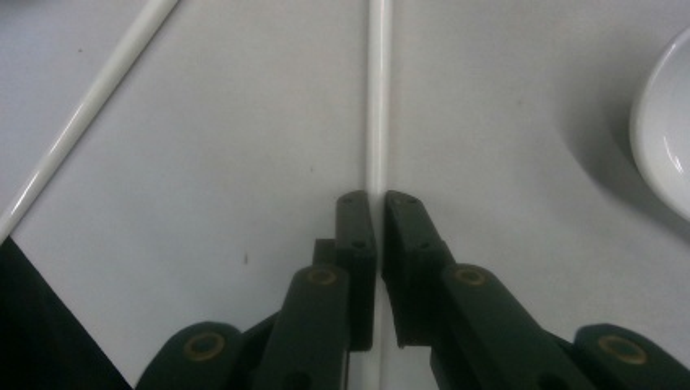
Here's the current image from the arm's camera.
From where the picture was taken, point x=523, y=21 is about 0.105 m away.
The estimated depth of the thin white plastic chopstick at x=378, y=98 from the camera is 0.108 m.
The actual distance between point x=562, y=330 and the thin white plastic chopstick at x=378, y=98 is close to 0.094 m.
